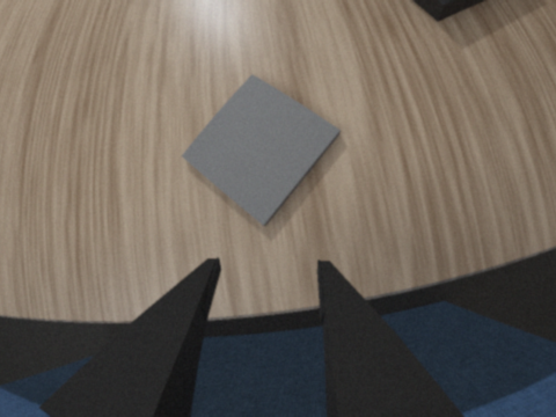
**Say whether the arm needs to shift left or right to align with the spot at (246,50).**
Left.

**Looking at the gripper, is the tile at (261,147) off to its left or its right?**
Left.

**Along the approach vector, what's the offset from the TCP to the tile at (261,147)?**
~8 cm.

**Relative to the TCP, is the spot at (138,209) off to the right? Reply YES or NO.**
NO.

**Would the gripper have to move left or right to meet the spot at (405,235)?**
Right.

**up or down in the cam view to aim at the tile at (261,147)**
Up.

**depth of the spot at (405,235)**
~16 cm.

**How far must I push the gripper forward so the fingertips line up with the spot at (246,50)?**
~14 cm.

